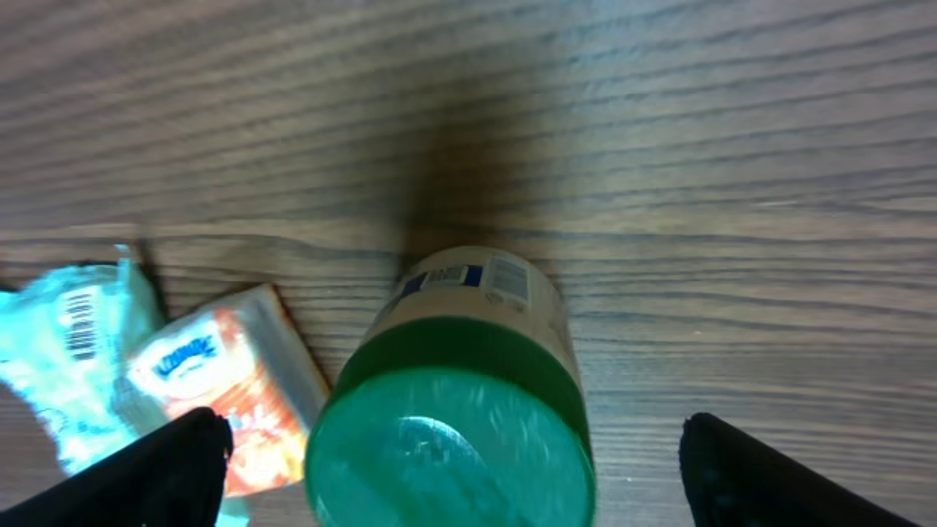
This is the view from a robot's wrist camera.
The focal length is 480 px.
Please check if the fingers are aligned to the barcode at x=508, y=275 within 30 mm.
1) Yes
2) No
1)
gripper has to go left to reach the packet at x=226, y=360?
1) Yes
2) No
1)
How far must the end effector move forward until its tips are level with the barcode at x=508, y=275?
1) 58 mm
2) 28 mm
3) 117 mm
1)
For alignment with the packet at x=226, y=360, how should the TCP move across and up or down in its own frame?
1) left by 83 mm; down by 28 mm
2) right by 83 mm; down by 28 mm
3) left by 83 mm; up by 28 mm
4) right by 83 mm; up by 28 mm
1)
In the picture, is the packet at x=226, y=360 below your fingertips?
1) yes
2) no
2)
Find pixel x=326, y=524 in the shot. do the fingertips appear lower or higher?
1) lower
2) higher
2)
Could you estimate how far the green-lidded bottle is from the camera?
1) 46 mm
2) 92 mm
2)
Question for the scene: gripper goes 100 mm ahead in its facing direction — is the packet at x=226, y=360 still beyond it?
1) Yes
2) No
2)
